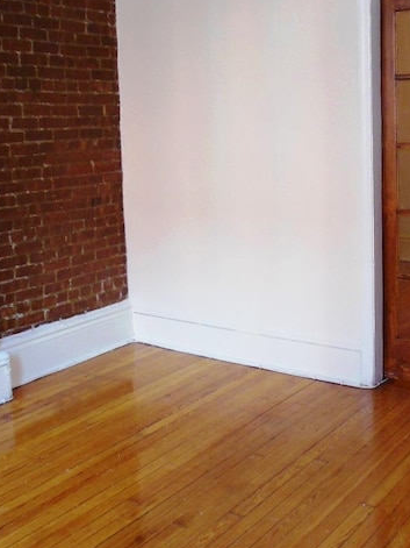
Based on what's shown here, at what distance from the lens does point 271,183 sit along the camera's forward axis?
4.36m

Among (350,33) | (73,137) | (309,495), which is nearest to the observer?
(309,495)

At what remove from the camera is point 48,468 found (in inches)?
135

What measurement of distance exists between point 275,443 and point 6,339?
1777 mm

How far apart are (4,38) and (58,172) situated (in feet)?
2.88

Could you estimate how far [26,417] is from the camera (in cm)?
401

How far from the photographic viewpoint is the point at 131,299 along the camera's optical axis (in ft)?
17.1

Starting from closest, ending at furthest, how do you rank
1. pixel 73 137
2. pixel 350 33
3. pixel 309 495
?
1. pixel 309 495
2. pixel 350 33
3. pixel 73 137

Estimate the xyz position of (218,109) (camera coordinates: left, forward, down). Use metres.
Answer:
(-0.09, 4.50, -1.03)

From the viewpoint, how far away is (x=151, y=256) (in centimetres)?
506

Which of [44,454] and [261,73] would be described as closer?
[44,454]

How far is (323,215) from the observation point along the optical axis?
4186mm

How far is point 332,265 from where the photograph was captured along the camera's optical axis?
4199mm

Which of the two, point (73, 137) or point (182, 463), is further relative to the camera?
point (73, 137)

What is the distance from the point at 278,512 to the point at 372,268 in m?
1.58

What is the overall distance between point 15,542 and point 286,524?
3.40 ft

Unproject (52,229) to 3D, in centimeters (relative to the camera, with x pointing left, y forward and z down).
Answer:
(96, 459, -28)

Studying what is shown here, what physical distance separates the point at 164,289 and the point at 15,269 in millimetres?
1083

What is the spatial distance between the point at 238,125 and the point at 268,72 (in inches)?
15.0

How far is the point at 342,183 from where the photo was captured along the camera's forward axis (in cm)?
408

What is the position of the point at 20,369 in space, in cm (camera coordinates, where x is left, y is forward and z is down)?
(112, 447, 57)

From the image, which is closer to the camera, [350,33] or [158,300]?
[350,33]

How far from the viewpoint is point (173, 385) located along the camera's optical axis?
14.3ft
